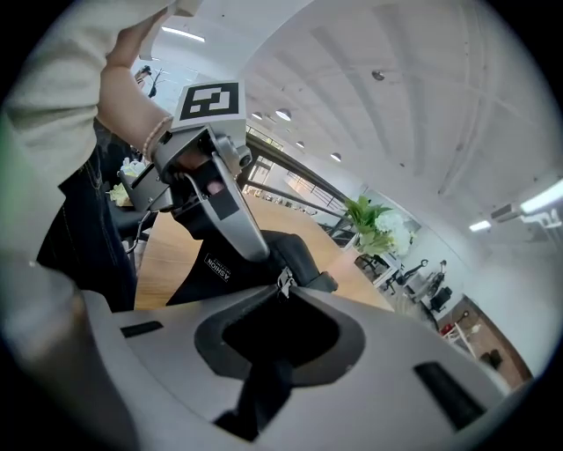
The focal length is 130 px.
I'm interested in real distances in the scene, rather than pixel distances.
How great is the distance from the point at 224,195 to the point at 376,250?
40.9cm

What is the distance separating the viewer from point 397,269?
140.2 cm

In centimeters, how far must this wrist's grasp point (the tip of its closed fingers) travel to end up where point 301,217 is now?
69.9

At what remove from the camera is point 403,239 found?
265 millimetres

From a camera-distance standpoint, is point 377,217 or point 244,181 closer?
point 377,217

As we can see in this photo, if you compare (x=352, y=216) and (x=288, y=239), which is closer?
(x=288, y=239)

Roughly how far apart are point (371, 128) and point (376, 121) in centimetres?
48.0

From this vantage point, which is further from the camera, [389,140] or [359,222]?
[389,140]

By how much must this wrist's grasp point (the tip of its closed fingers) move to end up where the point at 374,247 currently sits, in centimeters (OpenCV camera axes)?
(27.1, 1.8, 23.0)

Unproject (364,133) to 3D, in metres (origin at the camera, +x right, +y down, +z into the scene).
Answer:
(2.916, -3.183, 3.773)

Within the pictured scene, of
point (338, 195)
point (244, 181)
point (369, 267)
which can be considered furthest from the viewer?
point (369, 267)

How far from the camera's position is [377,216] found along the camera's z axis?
0.31m

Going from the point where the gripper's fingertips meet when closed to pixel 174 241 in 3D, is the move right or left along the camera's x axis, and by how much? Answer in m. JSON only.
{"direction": "left", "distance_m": 0.214}

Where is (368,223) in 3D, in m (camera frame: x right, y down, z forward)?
(0.249, 0.002, 0.349)

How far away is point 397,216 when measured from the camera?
0.29m

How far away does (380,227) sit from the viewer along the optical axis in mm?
293

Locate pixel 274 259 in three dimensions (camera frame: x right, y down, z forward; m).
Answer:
(-0.008, 0.037, 0.131)

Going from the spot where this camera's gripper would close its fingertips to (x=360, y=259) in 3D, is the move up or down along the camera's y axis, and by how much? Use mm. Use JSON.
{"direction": "down", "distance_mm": 869}

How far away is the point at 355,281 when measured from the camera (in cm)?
48.4

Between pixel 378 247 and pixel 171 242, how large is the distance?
1.659 ft

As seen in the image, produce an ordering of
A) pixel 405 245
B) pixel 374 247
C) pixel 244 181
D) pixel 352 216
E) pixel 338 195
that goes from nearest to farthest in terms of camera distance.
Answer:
pixel 405 245, pixel 374 247, pixel 352 216, pixel 244 181, pixel 338 195

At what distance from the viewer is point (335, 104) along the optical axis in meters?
3.12

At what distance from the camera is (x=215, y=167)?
0.09 m

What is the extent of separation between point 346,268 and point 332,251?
0.719 feet

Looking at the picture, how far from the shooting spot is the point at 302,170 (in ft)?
2.73

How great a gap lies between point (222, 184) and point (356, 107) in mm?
4768

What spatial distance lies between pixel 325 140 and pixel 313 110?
161.2 centimetres
